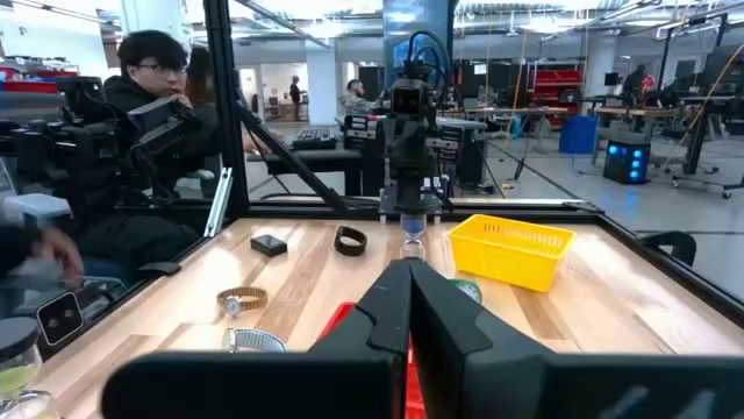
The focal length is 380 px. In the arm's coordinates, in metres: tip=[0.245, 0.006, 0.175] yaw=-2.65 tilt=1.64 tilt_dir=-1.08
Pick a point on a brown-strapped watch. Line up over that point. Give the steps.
Brown-strapped watch: pixel (230, 302)
Spot straight below the gripper: below the image
Offset right in the image ≈ -0.179 m
Offset up in the image ≈ 0.293 m
Image right, in the arm's axes = (cos(yaw), sin(yaw)) = (cos(-2.65), sin(-2.65)) = (-0.882, -0.472)
Image up, in the arm's axes = (-sin(yaw), cos(yaw)) = (0.472, -0.882)
Move = offset right * image right + offset up * image up = -0.179 * (-0.882, -0.472) + 0.293 * (0.472, -0.882) = (0.296, -0.174) m
New position = tip + move = (0.245, 0.006) + (0.296, -0.174) = (0.541, -0.168) m
Distance to move = sqrt(0.296^2 + (-0.174)^2) = 0.343 m
Lined up before moving (within 0.02 m)? 0.343 >= 0.02, so no
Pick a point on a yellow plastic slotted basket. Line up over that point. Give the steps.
Yellow plastic slotted basket: pixel (509, 250)
Spot straight below the gripper: below the image
Offset right in the image ≈ 0.164 m
Offset up in the image ≈ 0.356 m
Image right, in the arm's axes = (cos(yaw), sin(yaw)) = (cos(-2.65), sin(-2.65)) = (-0.882, -0.472)
Image up, in the arm's axes = (-sin(yaw), cos(yaw)) = (0.472, -0.882)
Move = offset right * image right + offset up * image up = 0.164 * (-0.882, -0.472) + 0.356 * (0.472, -0.882) = (0.023, -0.391) m
New position = tip + move = (0.245, 0.006) + (0.023, -0.391) = (0.268, -0.385) m
Distance to move = sqrt(0.023^2 + (-0.391)^2) = 0.392 m
Lined up before moving (within 0.02 m)? 0.392 >= 0.02, so no
